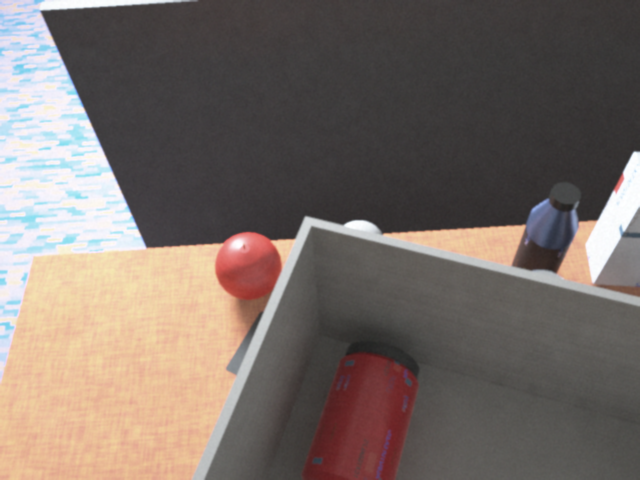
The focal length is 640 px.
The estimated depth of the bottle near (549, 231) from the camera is 693 mm.
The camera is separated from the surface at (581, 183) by 1330 mm.
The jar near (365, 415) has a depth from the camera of 611 mm.
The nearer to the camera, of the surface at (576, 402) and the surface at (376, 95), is the surface at (576, 402).
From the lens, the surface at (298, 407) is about 710 mm away.
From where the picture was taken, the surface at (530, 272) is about 547 mm away.
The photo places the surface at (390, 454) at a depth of 605 mm.
